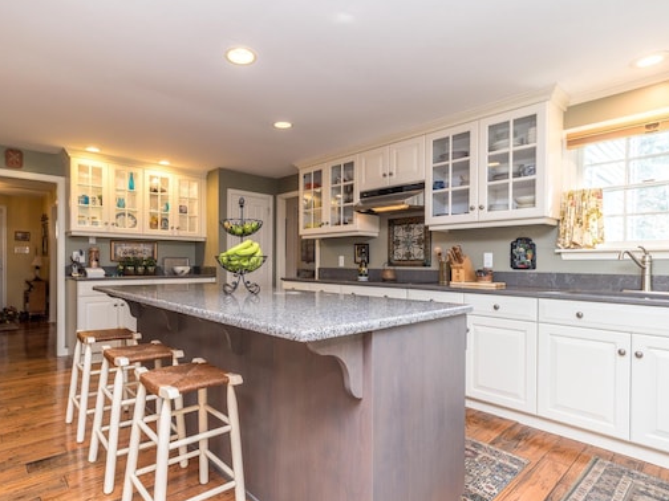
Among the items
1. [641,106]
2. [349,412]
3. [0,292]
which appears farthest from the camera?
[0,292]

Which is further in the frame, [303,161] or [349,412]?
[303,161]

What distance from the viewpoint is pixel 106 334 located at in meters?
2.42

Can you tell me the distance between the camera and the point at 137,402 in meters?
1.64

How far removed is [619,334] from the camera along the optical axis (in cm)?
232

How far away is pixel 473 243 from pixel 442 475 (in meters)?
2.28

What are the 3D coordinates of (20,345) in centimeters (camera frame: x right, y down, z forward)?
(-387, 117, 466)

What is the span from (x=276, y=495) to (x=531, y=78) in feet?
9.10

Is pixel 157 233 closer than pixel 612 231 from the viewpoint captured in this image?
No

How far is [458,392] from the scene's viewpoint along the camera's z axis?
5.45ft

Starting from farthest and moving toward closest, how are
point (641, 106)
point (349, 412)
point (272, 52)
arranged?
point (641, 106), point (272, 52), point (349, 412)

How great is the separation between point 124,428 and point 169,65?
89.9 inches

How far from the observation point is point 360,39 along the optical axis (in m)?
2.12

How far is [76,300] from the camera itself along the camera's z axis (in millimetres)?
3982

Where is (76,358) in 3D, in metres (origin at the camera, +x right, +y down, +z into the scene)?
(-1.70, 0.71, 2.51)

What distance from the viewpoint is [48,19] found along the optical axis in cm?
182

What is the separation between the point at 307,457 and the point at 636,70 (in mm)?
2906

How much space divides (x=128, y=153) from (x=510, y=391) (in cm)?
428

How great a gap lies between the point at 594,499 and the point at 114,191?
4.85 m

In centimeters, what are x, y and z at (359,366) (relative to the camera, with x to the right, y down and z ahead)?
(7, 36, 126)

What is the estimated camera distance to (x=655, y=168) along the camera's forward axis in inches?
110

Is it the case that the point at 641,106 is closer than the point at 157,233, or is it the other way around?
the point at 641,106

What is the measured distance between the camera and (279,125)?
11.3 feet
